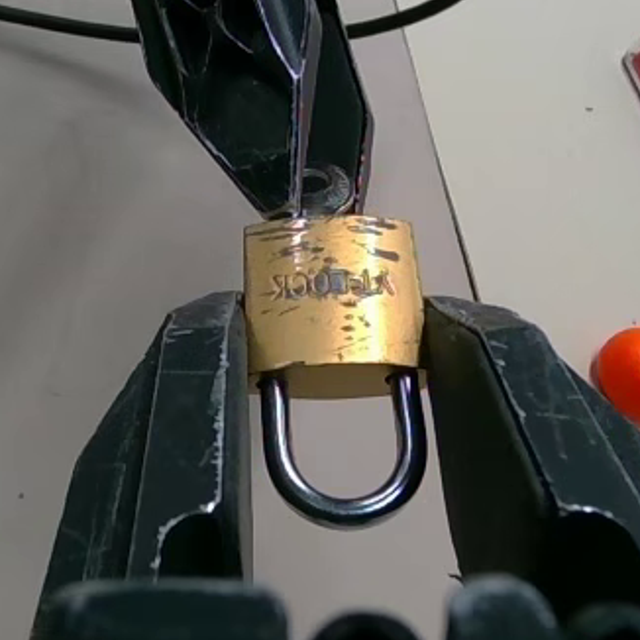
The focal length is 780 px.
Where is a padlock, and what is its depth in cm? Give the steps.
Pixel: (334, 301)
Opposite edges: (332, 216), (337, 526)
Span in pixels = √((337 − 332)² + (526 − 216)²) = 310 px
True span ≈ 4.1 cm
Distance = focal length × true span ÷ span in pixels = 780 × 4.1 ÷ 310 = 10.3 cm
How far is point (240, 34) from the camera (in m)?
0.12
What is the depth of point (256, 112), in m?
0.12
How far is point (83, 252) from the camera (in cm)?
26.1
